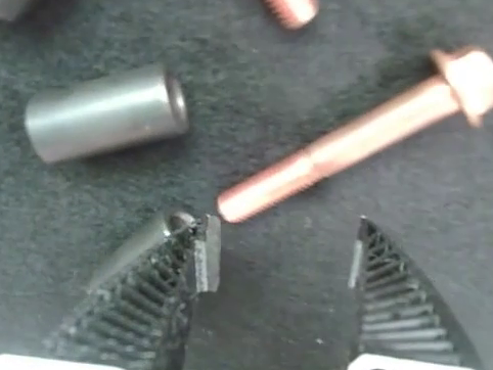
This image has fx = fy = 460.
the dark grey cylindrical metal sleeve at column 108, row 113 tip-to-tip length: 0.041 metres
width (the dark grey cylindrical metal sleeve at column 108, row 113): 0.018 metres
depth of the dark grey cylindrical metal sleeve at column 108, row 113: 0.116 metres
